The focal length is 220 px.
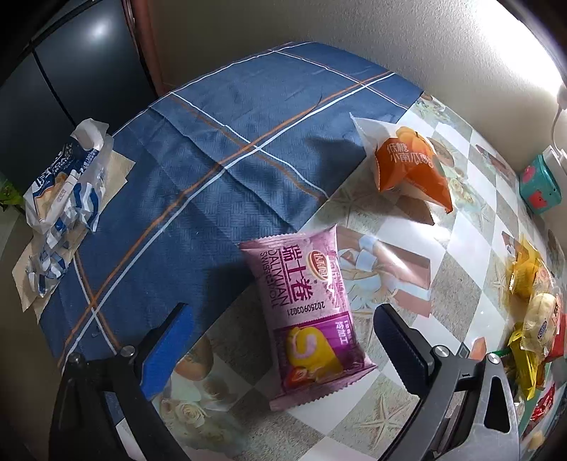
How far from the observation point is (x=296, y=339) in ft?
0.338

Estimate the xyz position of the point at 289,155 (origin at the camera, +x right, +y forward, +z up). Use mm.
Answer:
(6, 190, 81)

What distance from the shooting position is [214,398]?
0.384 feet

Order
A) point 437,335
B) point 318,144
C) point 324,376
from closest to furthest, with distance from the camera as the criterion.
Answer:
point 324,376
point 437,335
point 318,144

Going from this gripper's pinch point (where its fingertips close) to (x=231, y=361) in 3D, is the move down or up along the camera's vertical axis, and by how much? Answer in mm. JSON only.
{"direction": "down", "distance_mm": 44}

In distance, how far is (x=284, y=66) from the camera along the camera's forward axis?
269 mm

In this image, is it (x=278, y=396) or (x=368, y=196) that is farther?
(x=368, y=196)

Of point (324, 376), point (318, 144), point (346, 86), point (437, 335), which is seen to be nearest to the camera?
point (324, 376)

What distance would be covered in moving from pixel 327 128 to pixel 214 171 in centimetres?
12.7

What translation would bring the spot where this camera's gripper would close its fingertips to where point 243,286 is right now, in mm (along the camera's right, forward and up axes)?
(-27, 16, 5)

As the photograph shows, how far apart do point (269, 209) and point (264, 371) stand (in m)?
0.119

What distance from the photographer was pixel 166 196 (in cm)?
17.2

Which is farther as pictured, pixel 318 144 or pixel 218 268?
pixel 318 144

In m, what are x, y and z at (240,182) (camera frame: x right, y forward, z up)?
(-0.036, 0.177, 0.052)

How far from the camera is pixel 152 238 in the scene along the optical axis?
6.21 inches

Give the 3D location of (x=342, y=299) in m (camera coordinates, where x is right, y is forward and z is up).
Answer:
(0.032, 0.112, -0.030)

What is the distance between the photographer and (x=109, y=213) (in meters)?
0.165

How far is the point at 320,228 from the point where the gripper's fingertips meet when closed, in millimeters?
65

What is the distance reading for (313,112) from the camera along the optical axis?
0.219 m

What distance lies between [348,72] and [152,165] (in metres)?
0.335

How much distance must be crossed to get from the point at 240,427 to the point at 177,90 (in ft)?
1.326

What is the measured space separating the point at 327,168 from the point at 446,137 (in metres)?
0.224

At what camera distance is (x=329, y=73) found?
26.5cm

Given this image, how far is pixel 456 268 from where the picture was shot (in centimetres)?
15.5

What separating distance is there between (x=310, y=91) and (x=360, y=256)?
0.749 feet

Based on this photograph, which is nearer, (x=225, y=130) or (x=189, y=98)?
(x=225, y=130)

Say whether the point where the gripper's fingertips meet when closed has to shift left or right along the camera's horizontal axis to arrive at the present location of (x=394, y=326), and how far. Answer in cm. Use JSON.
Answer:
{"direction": "right", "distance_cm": 5.2}
